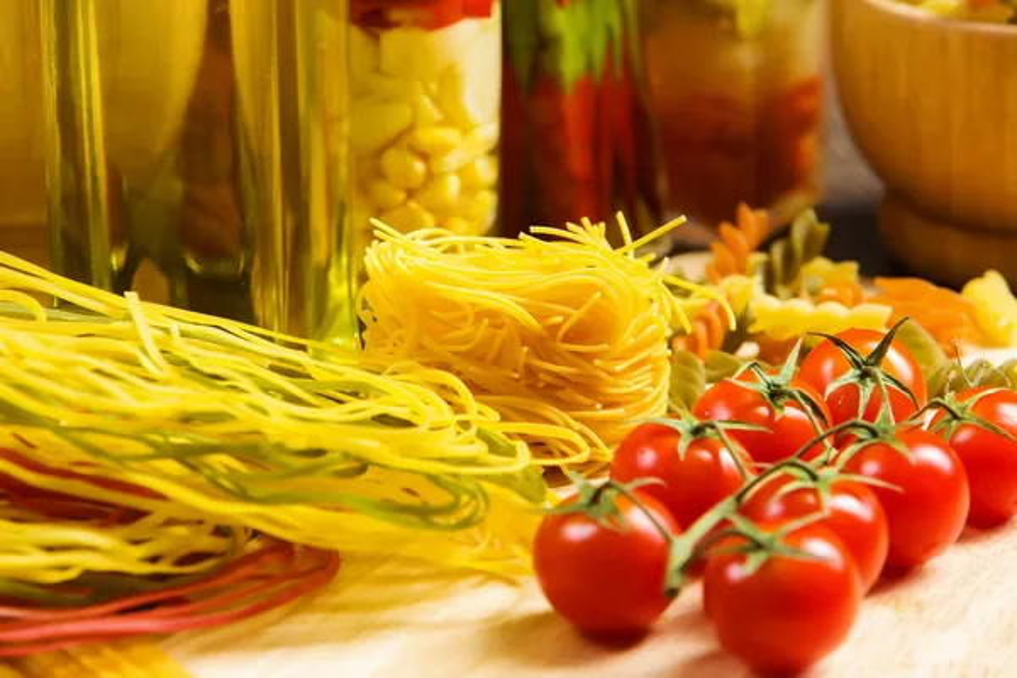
Does a 50 mm opening suffice to grasp the cherry tomato on the vine located at (x=783, y=600) across its width? Reply YES or NO.
YES
Compare the cherry tomato located at (x=605, y=566) with the yellow ribbon pasta located at (x=812, y=317): which one is closer to the camera?
In the depth comparison of the cherry tomato located at (x=605, y=566) and the yellow ribbon pasta located at (x=812, y=317), the closer one is the cherry tomato.
Measure the yellow ribbon pasta located at (x=812, y=317) for me, longest side. (in mm)
In the real world, the longest dimension of the yellow ribbon pasta located at (x=812, y=317) is about 34 mm.
Jaw opening for the cherry tomato located at (x=605, y=566) (mm)?
A gripper closing on the cherry tomato located at (x=605, y=566) needs an opening of about 28 mm.
Checking: how far is the cherry tomato on the vine located at (x=783, y=600) from my camera right now (mm)?
The depth of the cherry tomato on the vine located at (x=783, y=600) is 508 mm.
When you look at this picture and think about how far things are from the camera, which would you say is nearer, the fusilli spiral pasta located at (x=931, y=309) or the dry pasta pile located at (x=531, y=326)?
Measured from the camera, the closer of the fusilli spiral pasta located at (x=931, y=309) and the dry pasta pile located at (x=531, y=326) is the dry pasta pile.
Tell me the width of the fusilli spiral pasta located at (x=931, y=309) in the real world. (in mm)
The physical width of the fusilli spiral pasta located at (x=931, y=309) comes out to 12 mm.
Tell me how long the dry pasta pile located at (x=531, y=326) is, end to end. (in mm)
Along its longest axis, the dry pasta pile located at (x=531, y=326) measures 70 mm.
